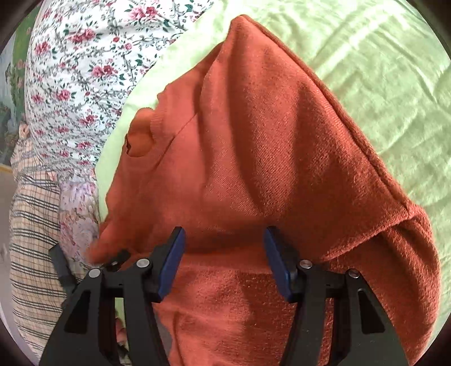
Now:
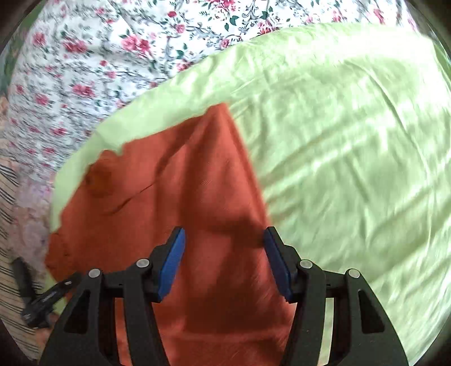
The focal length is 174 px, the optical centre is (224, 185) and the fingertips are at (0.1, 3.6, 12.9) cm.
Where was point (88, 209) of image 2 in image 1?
[133, 174]
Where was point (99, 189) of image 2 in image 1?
[141, 145]
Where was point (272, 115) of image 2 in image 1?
[295, 15]
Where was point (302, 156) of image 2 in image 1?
[338, 36]
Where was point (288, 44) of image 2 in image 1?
out of view
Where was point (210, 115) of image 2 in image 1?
[235, 25]
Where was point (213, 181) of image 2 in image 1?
[256, 80]
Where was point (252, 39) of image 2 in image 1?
out of view
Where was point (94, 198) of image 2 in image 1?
[137, 158]
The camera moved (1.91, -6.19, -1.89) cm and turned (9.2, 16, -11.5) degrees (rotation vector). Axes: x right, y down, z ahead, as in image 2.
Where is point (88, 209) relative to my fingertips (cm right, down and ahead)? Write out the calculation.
Match in image 1: (133, 174)
Lens distortion: too large to triangulate
Depth ≈ 23.2 cm
Right of the camera ≈ -23.4 cm
Down from the camera ≈ 4.1 cm
Offset = (right, down, depth) - fingertips = (-23.4, 4.1, 23.2) - (0.1, 3.6, 12.9) = (-23.5, 0.5, 10.3) cm
If I closed now, would that point be between the fingertips? no
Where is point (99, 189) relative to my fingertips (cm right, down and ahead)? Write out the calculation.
Match in image 1: (141, 145)
Lens distortion: too large to triangulate
Depth ≈ 22.5 cm
Right of the camera ≈ -19.7 cm
Down from the camera ≈ 0.6 cm
Offset = (right, down, depth) - fingertips = (-19.7, 0.6, 22.5) - (0.1, 3.6, 12.9) = (-19.8, -3.0, 9.6) cm
If I closed now, would that point be between the fingertips? no
